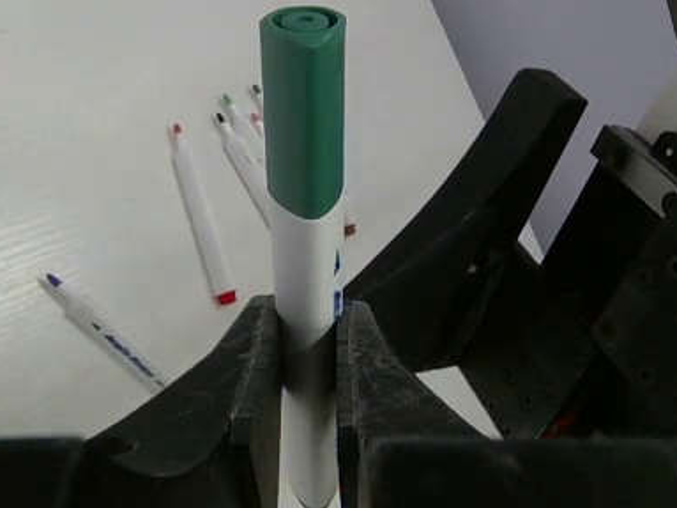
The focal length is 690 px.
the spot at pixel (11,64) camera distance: 34.8 centimetres.
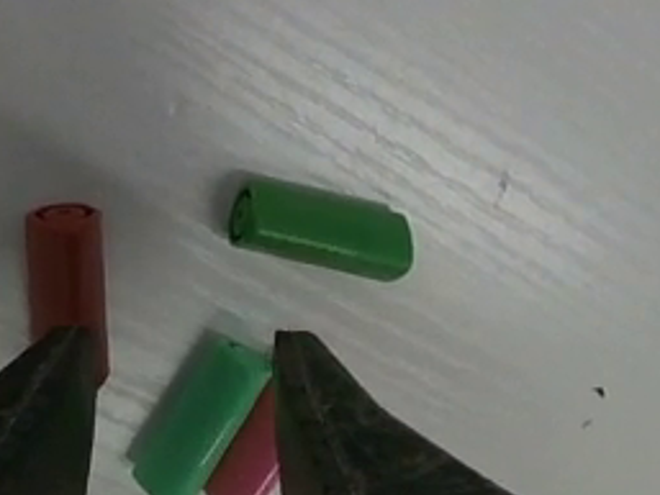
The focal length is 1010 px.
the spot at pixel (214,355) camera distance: 17.5 centimetres.
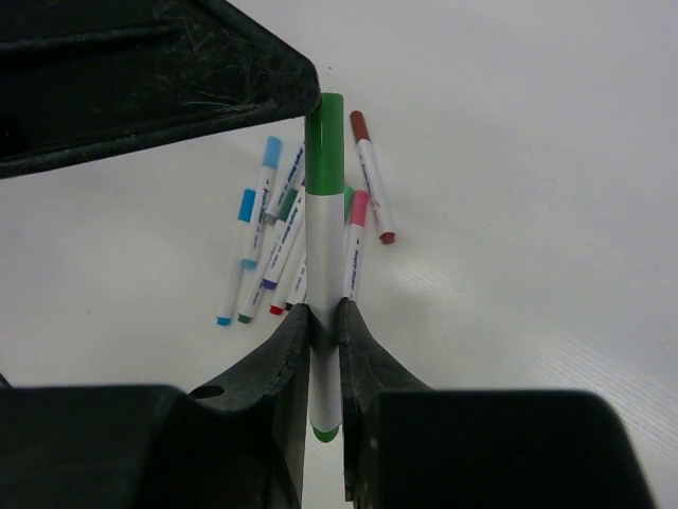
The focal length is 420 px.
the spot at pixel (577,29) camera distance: 33.3 centimetres.
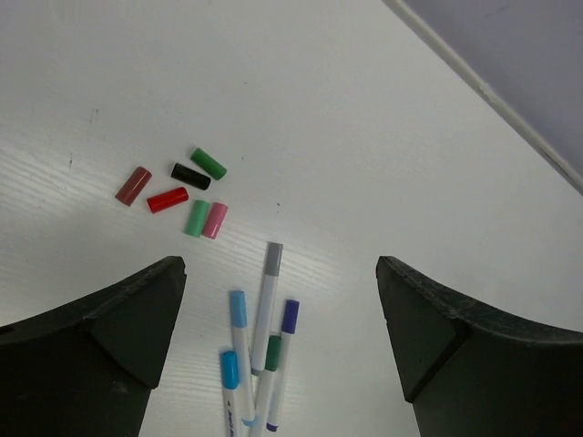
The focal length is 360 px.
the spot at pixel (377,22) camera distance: 39.4 centimetres.
